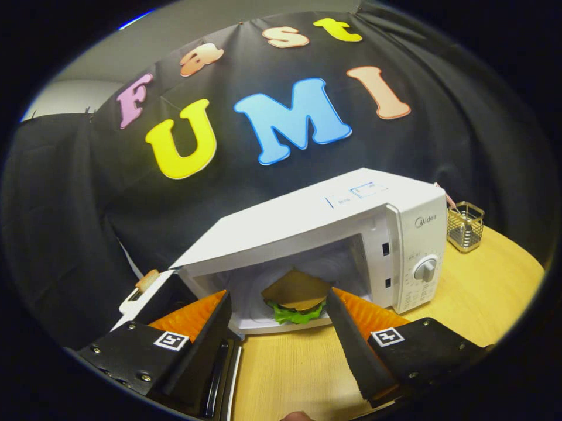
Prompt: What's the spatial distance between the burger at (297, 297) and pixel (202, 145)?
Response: 64.2 centimetres or so.

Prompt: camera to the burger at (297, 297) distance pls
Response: It's about 27.3 centimetres away.

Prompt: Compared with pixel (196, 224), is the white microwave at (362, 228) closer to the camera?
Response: yes

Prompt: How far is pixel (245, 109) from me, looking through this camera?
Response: Pixel (245, 109) sits about 57.5 centimetres away.

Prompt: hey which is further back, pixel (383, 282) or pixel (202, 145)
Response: The farther one is pixel (202, 145).

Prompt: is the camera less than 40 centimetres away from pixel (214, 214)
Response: no

